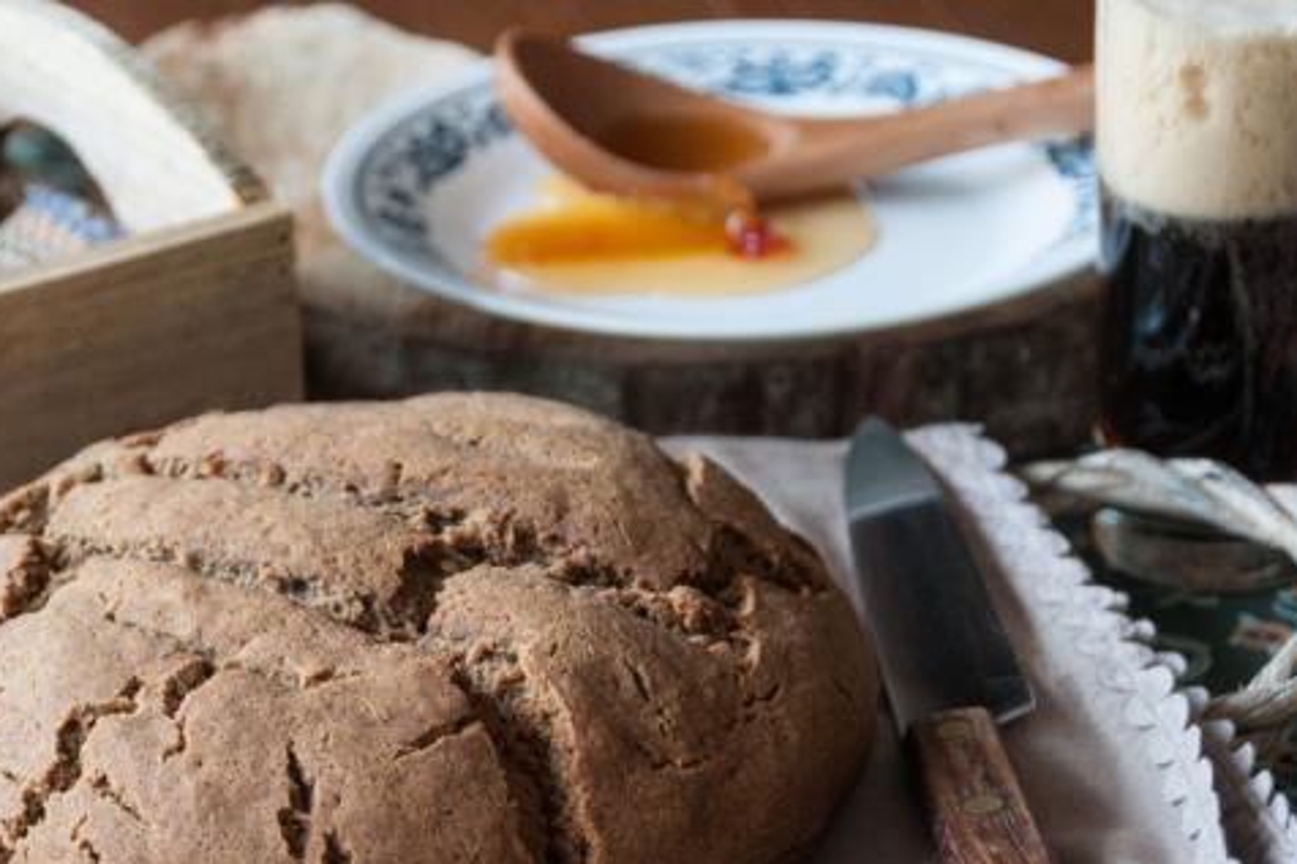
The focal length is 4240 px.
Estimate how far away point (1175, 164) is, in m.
0.90
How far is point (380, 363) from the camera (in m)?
1.01
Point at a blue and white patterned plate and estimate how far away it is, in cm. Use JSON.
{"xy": [786, 66], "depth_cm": 111.8}
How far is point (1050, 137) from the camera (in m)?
1.05
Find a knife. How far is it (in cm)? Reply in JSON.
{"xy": [968, 759], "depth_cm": 80.1}
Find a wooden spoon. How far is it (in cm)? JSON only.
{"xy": [745, 140], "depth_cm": 107.2}
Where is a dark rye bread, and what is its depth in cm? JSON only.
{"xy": [361, 707], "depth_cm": 76.5}
